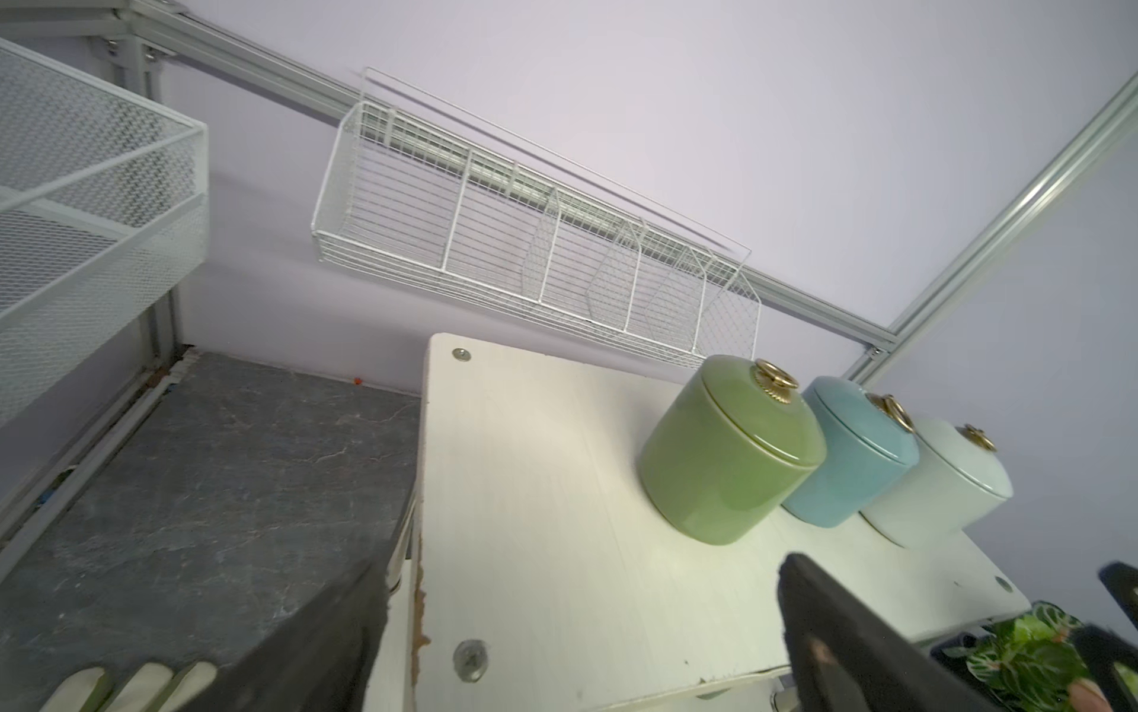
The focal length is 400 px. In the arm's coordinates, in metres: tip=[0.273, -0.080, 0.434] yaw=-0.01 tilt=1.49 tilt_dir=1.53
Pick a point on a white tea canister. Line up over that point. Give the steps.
White tea canister: at (958, 485)
Where the gripper would land: (474, 710)
Error right in the image ≈ 0.291 m
Error up in the image ≈ 0.133 m
Image right, in the arm's axes = (cos(yaw), sin(yaw)) = (cos(-0.01), sin(-0.01)) = (1.000, -0.010)
Image up, in the arm's axes = (-sin(yaw), cos(yaw)) = (0.010, 1.000)
Move = error right × image right + error up × image up = 0.291 × (1.000, -0.010) + 0.133 × (0.010, 1.000) = (0.292, 0.130) m
Goal = tip + move = (0.273, -0.080) + (0.292, 0.130) = (0.565, 0.050) m
Length of the move = √(0.292² + 0.130²) = 0.320 m
Lined up to begin with (within 0.02 m)? 0.320 ≥ 0.02, so no
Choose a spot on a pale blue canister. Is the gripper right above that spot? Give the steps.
Pale blue canister: at (867, 426)
Where the gripper would land: (474, 710)
Error right in the image ≈ 0.199 m
Error up in the image ≈ 0.136 m
Image right, in the arm's axes = (cos(yaw), sin(yaw)) = (cos(-0.01), sin(-0.01)) = (1.000, -0.010)
Image up, in the arm's axes = (-sin(yaw), cos(yaw)) = (0.010, 1.000)
Move = error right × image right + error up × image up = 0.199 × (1.000, -0.010) + 0.136 × (0.010, 1.000) = (0.200, 0.134) m
Goal = tip + move = (0.273, -0.080) + (0.200, 0.134) = (0.473, 0.054) m
Length of the move = √(0.200² + 0.134²) = 0.241 m
Lined up (within 0.02 m)? 0.241 ≥ 0.02, so no
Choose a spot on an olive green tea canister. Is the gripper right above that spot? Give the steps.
Olive green tea canister: at (737, 443)
Where the gripper would land: (474, 710)
Error right in the image ≈ 0.093 m
Error up in the image ≈ 0.092 m
Image right, in the arm's axes = (cos(yaw), sin(yaw)) = (cos(-0.01), sin(-0.01)) = (1.000, -0.010)
Image up, in the arm's axes = (-sin(yaw), cos(yaw)) = (0.010, 1.000)
Move = error right × image right + error up × image up = 0.093 × (1.000, -0.010) + 0.092 × (0.010, 1.000) = (0.094, 0.091) m
Goal = tip + move = (0.273, -0.080) + (0.094, 0.091) = (0.367, 0.011) m
Length of the move = √(0.094² + 0.091²) = 0.131 m
Lined up (within 0.02 m)? 0.131 ≥ 0.02, so no
